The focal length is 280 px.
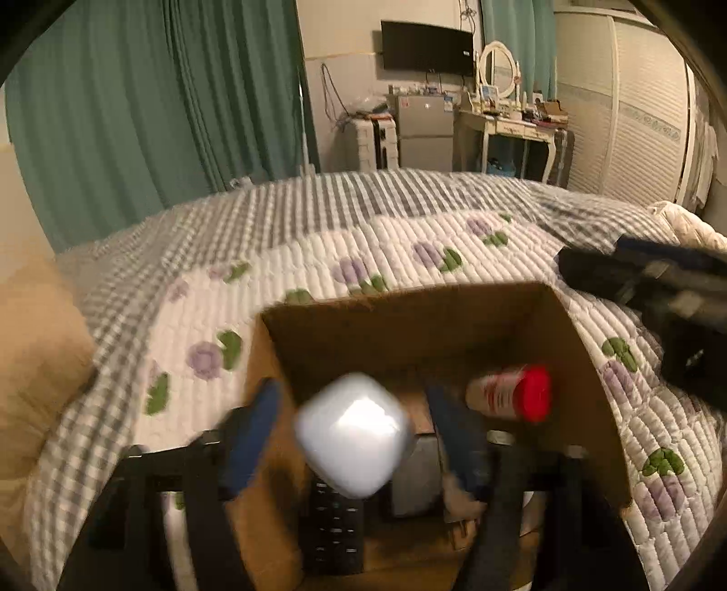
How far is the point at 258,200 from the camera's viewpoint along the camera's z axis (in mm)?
473

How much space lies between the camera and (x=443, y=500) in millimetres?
148

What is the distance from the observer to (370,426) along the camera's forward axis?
9.3cm

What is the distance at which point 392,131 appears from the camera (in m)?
1.508

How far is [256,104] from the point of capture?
1.577m

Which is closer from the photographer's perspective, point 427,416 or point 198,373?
point 427,416

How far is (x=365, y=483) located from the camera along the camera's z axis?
8.2cm

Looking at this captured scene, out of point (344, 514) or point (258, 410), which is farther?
point (344, 514)

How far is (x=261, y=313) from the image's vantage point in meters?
0.169

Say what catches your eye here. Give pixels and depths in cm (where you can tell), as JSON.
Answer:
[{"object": "white rounded case", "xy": [352, 434], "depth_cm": 9.0}, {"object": "white floral quilt", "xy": [363, 245], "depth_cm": 36.1}, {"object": "grey block", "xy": [417, 473], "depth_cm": 16.2}, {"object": "red-capped bottle", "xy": [512, 393], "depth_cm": 16.2}, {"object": "tan pillow", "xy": [32, 364]}, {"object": "brown cardboard box", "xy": [408, 314], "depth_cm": 18.8}]

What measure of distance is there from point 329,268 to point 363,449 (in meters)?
0.275

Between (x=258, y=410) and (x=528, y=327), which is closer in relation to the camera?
(x=258, y=410)

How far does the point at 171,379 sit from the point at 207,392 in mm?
42

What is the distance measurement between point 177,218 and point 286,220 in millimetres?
251

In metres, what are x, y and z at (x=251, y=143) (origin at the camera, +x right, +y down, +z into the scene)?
(-0.787, -1.300, 1.790)

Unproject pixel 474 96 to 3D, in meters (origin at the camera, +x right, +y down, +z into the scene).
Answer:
(0.934, -1.640, 1.513)

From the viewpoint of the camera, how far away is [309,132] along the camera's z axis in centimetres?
179.9

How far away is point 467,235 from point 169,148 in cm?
184.8
